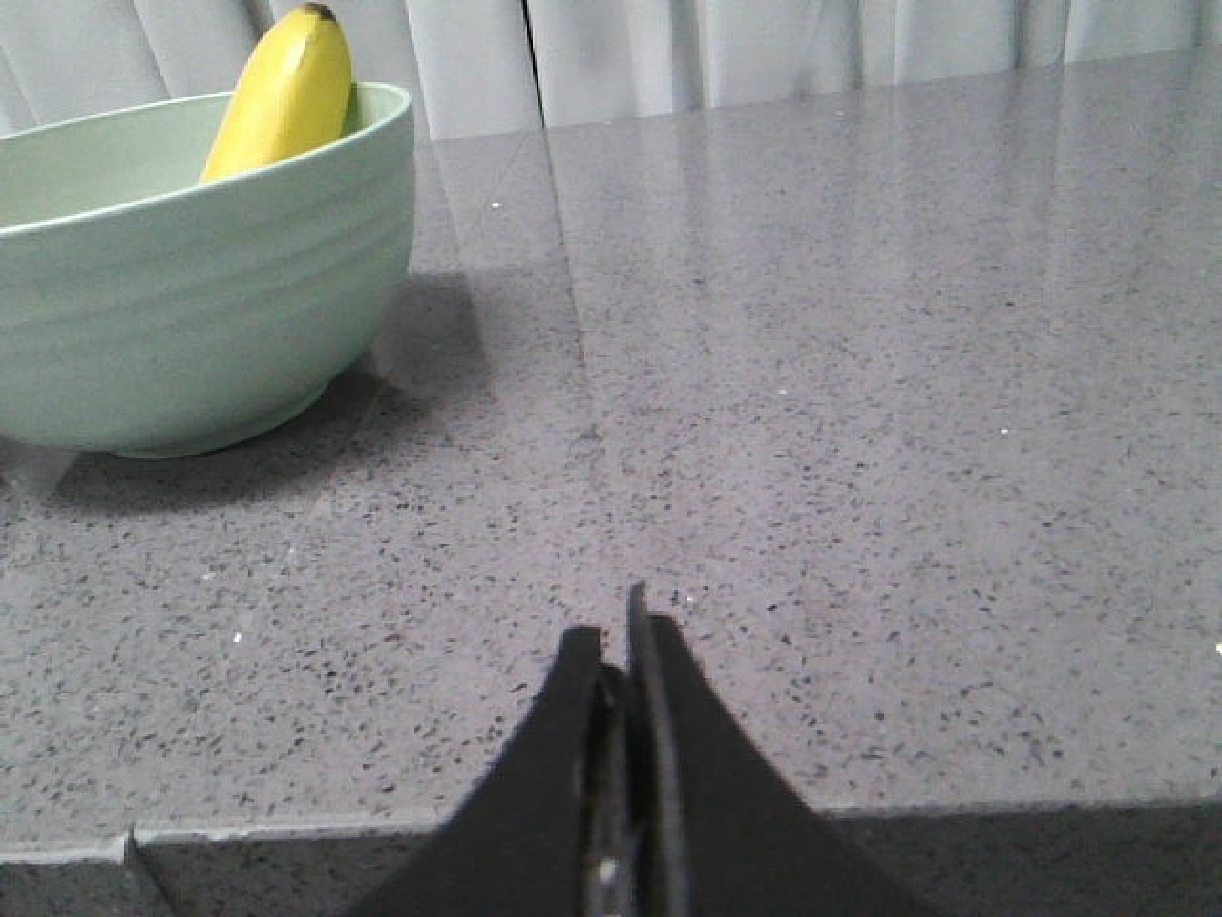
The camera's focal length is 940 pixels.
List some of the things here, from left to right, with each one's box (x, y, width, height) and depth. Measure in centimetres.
- light green bowl: [0, 84, 414, 373], 25.7 cm
- yellow banana: [200, 2, 151, 179], 35.4 cm

